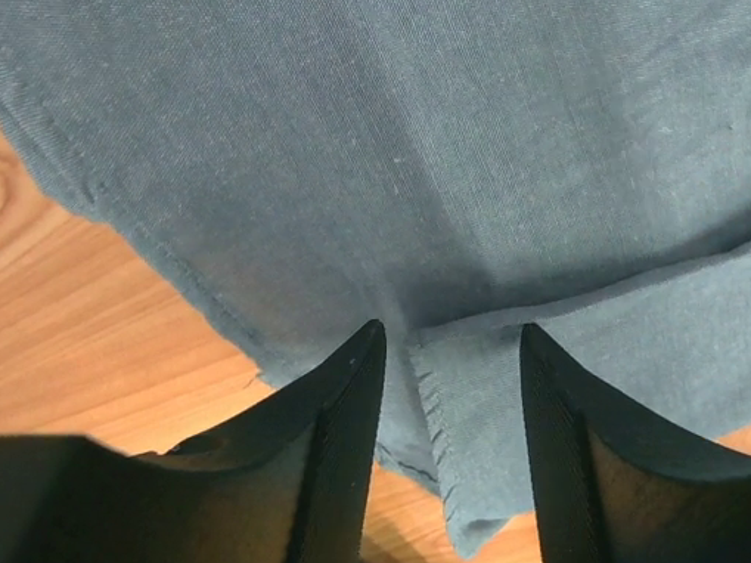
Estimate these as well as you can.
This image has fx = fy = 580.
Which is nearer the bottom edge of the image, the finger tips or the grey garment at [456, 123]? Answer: the finger tips
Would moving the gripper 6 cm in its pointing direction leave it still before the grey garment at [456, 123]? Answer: no
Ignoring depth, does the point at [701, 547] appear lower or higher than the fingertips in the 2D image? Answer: lower
